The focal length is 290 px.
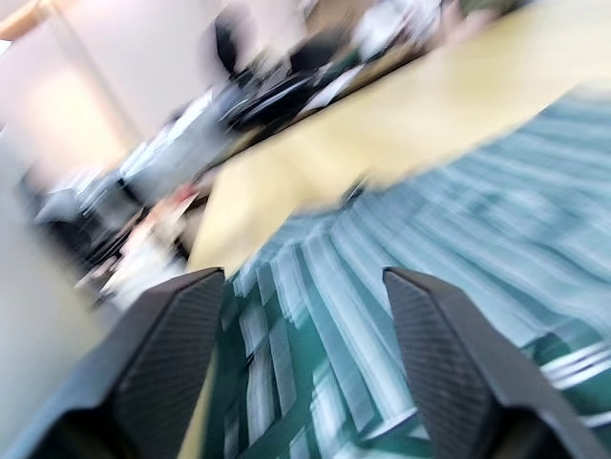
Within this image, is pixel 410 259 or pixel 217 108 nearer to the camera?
pixel 410 259

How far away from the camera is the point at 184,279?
82mm

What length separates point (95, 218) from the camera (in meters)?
0.342

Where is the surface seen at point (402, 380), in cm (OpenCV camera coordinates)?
(5.3, 7.2, 15.9)

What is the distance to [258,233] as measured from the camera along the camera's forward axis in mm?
407

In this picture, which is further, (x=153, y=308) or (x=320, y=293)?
(x=320, y=293)

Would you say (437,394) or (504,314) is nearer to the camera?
(437,394)

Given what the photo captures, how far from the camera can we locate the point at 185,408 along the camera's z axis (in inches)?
2.92

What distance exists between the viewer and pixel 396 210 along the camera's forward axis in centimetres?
28.4

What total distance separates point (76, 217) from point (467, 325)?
408mm

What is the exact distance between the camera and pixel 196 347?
0.080 meters

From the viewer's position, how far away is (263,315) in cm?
24.8

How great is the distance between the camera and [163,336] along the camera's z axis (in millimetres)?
65

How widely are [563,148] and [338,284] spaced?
235mm

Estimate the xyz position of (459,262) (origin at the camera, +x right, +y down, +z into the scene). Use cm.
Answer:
(10.8, 1.0, 20.3)

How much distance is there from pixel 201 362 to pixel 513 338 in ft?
0.506

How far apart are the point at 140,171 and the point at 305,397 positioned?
317 mm

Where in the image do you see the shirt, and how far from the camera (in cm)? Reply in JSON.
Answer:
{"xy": [325, 315], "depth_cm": 21.9}
